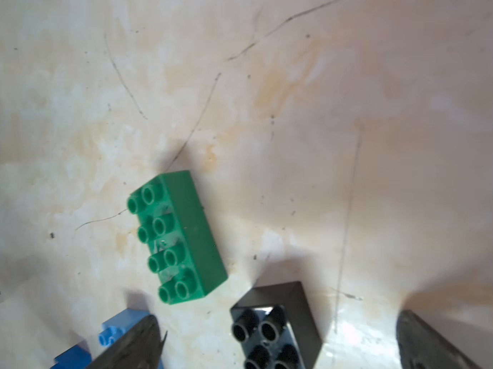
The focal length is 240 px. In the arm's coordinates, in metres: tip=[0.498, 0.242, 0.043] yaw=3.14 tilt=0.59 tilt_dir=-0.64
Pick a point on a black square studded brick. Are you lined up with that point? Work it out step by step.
Black square studded brick: pixel (277, 339)
Going straight down, the gripper lands at: (285, 320)
Offset right in the picture ≈ -0.001 m
Offset up in the picture ≈ -0.006 m
Picture right, in the arm's axes = (cos(yaw), sin(yaw)) = (cos(3.14), sin(3.14)) = (-1.000, 0.002)
Picture up, in the arm's axes = (-sin(yaw), cos(yaw)) = (-0.002, -1.000)
Move = offset right * picture right + offset up * picture up = -0.001 * (-1.000, 0.002) + (-0.006) * (-0.002, -1.000) = (0.001, 0.006) m
Goal = tip + move = (0.498, 0.242) + (0.001, 0.006) = (0.499, 0.248) m
Distance to move = sqrt(0.001^2 + 0.006^2) = 0.006 m
Lined up (within 0.02 m)? 0.006 < 0.02, so yes
